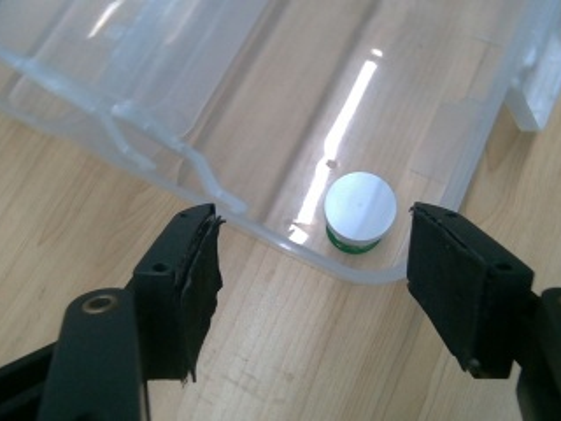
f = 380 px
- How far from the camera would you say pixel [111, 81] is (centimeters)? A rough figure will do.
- 33 centimeters
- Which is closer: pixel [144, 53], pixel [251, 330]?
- Pixel [251, 330]
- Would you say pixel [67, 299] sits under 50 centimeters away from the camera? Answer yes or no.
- Yes
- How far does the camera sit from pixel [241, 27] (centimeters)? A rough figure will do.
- 32 centimeters
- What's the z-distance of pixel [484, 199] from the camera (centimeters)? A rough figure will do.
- 26 centimeters
